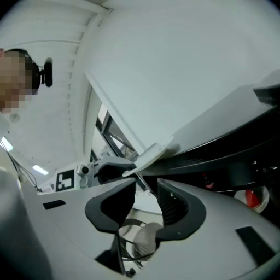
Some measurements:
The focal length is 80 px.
Operator: How far is the surface at <134, 144> from me, looking through this camera? Reply in plain English.
Robot: The surface at <134, 144> has a depth from the camera of 74.3 cm.
Operator: The surface at <134, 144> and the surface at <123, 185>: distance? Reply in plain English.
Robot: The 3D distance between the surface at <134, 144> and the surface at <123, 185> comes to 66.2 cm.
Operator: Distance of the surface at <123, 185> from the lens? Reply in plain English.
Robot: From the lens, the surface at <123, 185> is about 8.3 cm away.
Operator: Could you work out the distance between the surface at <101, 88> and the surface at <150, 87>? Reply in plain English.
Robot: The estimated distance from the surface at <150, 87> to the surface at <101, 88> is 63.3 cm.
Operator: Work out which of the surface at <86, 87> and the surface at <162, 95> is closer to the camera. Reply in plain English.
Robot: Looking at the surface at <86, 87> and the surface at <162, 95>, the camera sits closer to the surface at <162, 95>.
